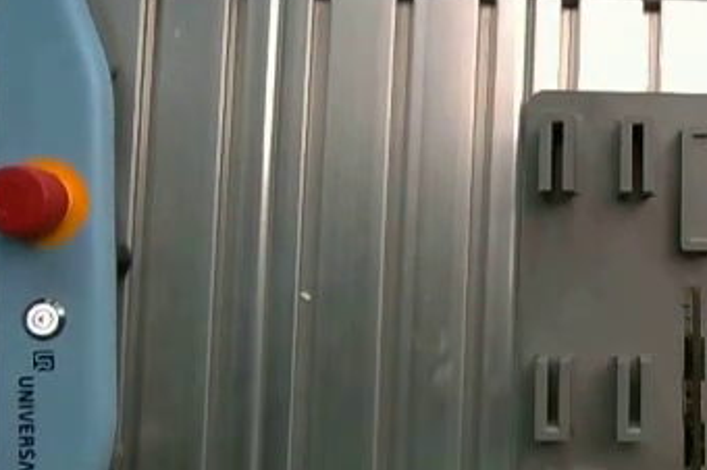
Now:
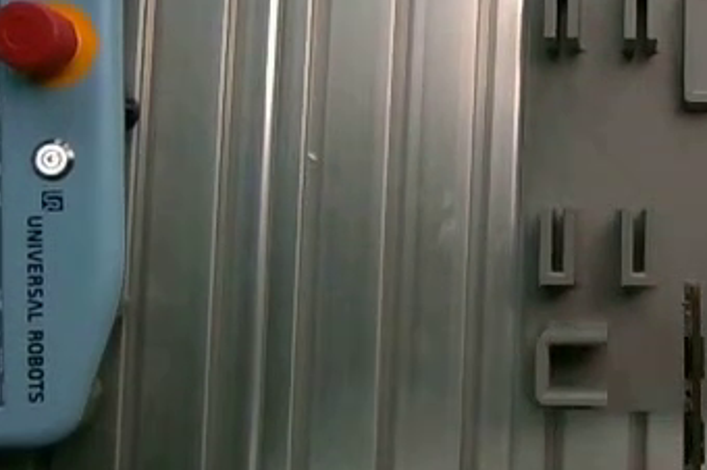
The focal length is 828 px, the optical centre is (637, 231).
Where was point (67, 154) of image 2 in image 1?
[58, 313]
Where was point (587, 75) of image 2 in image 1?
[582, 220]
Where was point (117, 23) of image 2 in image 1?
[108, 177]
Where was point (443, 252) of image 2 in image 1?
[439, 396]
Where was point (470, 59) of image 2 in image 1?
[465, 200]
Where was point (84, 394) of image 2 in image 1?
out of view
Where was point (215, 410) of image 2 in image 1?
out of view
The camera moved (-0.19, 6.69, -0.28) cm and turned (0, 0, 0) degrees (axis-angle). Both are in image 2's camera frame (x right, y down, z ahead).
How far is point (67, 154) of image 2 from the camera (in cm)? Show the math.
Same point in image 1: (58, 313)
Lens distortion: too large to triangulate
Estimated depth ≈ 34.5 cm
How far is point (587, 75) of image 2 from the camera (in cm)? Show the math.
Same point in image 1: (582, 220)
Lens distortion: small
Without the rotation = (582, 220) rotated by (0, 0, 0) degrees = (582, 220)
Shift in y = 220 - 75 = 145 px
Pixels from centre = 220 - 231 = -11 px
Depth = (focal length · move down - pixels from centre · move ahead) / shift = (828 · 6.69 - (-11) · (-0.28)) / 145 = (5539.32 - 3.08) / 145 = 5536.24 / 145 = 38.2 cm
